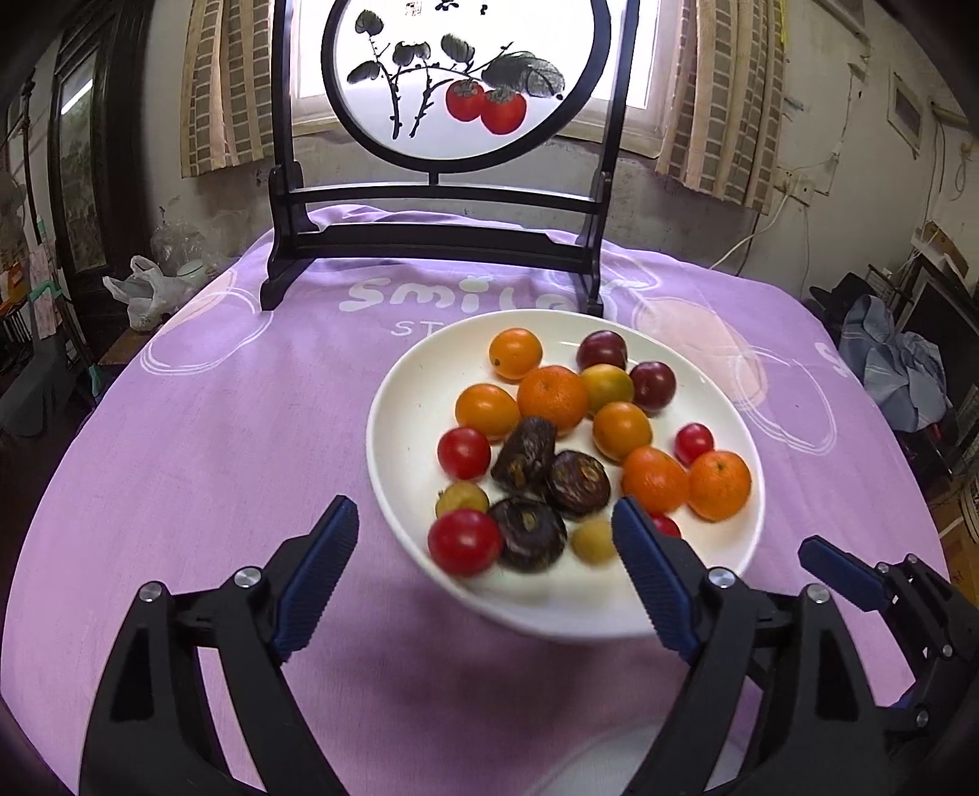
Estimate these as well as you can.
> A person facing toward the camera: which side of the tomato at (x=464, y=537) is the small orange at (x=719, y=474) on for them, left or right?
Left
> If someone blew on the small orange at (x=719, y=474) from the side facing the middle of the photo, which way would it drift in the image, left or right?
Right
